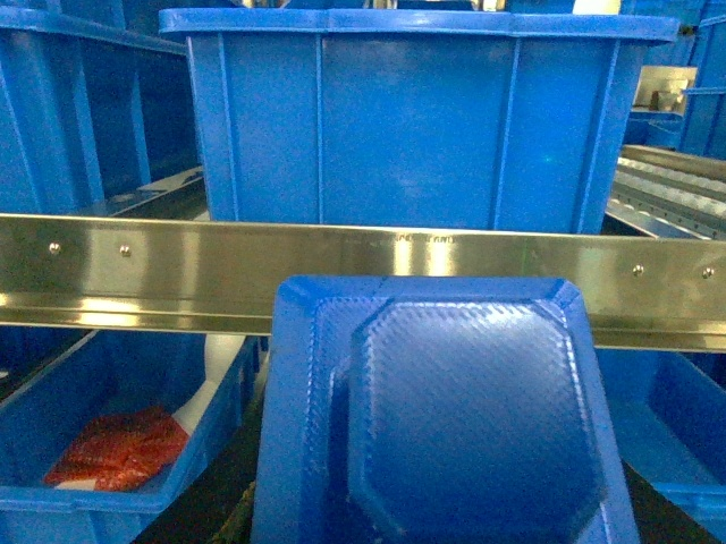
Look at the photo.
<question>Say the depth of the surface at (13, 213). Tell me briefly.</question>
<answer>In this image, the depth of the surface at (13, 213) is roughly 34.0 cm.</answer>
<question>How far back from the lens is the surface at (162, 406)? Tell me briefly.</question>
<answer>In this image, the depth of the surface at (162, 406) is roughly 97.6 cm.</answer>
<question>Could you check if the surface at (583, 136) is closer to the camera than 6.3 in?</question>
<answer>no</answer>
